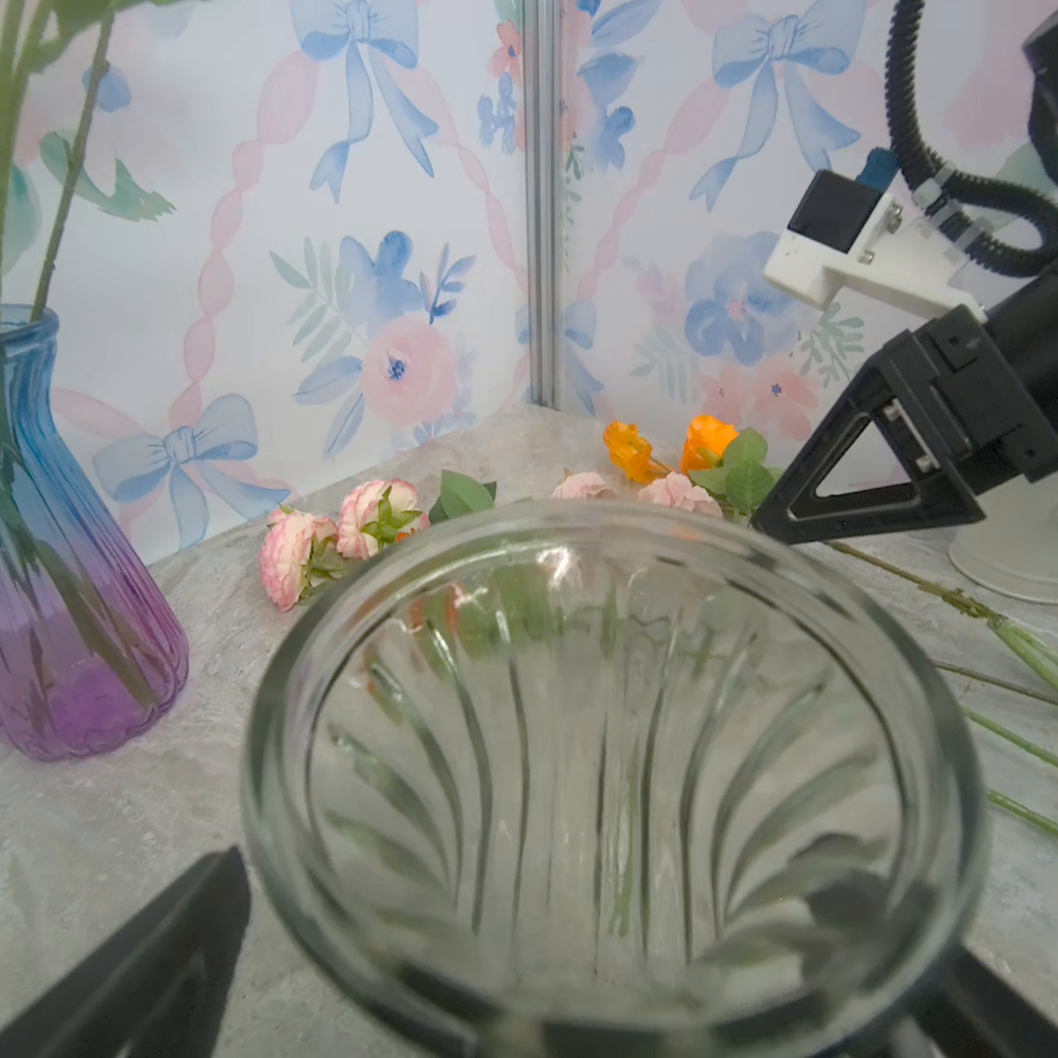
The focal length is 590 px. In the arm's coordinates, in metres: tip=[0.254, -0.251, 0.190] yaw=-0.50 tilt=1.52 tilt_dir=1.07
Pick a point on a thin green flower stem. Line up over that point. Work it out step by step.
Thin green flower stem: at (1039, 821)
Going straight down, the gripper lands: below the image
Error right in the image ≈ 0.253 m
Error up in the image ≈ 0.135 m
Image right, in the arm's axes = (cos(yaw), sin(yaw)) = (cos(-0.50), sin(-0.50)) = (0.878, -0.479)
Image up, in the arm's axes = (-sin(yaw), cos(yaw)) = (0.479, 0.878)
Move = error right × image right + error up × image up = 0.253 × (0.878, -0.479) + 0.135 × (0.479, 0.878) = (0.287, -0.003) m
Goal = tip + move = (0.254, -0.251) + (0.287, -0.003) = (0.541, -0.254) m
Length of the move = √(0.287² + (-0.003)²) = 0.287 m
Already lined up (within 0.02 m)? 0.287 ≥ 0.02, so no
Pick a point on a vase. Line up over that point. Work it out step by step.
Vase: at (69, 633)
Going straight down, the gripper lands: below the image
Error right in the image ≈ -0.257 m
Error up in the image ≈ 0.209 m
Image right, in the arm's axes = (cos(yaw), sin(yaw)) = (cos(-0.50), sin(-0.50)) = (0.878, -0.479)
Image up, in the arm's axes = (-sin(yaw), cos(yaw)) = (0.479, 0.878)
Move = error right × image right + error up × image up = -0.257 × (0.878, -0.479) + 0.209 × (0.479, 0.878) = (-0.126, 0.307) m
Goal = tip + move = (0.254, -0.251) + (-0.126, 0.307) = (0.128, 0.056) m
Length of the move = √((-0.126)² + 0.307²) = 0.332 m
Already lined up (within 0.02 m)? 0.332 ≥ 0.02, so no
